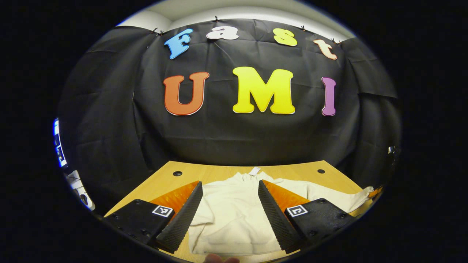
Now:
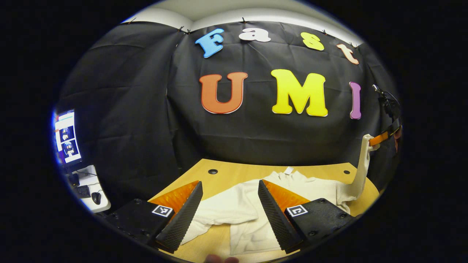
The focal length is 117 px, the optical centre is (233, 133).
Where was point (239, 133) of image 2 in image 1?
[201, 134]
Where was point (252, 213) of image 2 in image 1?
[207, 216]
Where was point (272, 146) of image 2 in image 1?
[235, 146]
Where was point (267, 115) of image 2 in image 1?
[229, 114]
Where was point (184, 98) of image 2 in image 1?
[149, 101]
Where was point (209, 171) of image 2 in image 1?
[174, 173]
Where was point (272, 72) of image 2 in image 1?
[234, 70]
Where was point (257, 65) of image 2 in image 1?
[219, 64]
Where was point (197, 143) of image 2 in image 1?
[163, 145]
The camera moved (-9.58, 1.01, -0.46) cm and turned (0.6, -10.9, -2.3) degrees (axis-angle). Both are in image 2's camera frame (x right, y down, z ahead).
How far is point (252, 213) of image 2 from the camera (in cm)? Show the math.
Match in image 1: (207, 216)
Lens distortion: too large to triangulate
Depth by eye ≈ 28.0 cm
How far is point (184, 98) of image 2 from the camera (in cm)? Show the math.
Match in image 1: (149, 101)
Lens distortion: too large to triangulate
Depth by eye ≈ 69.6 cm
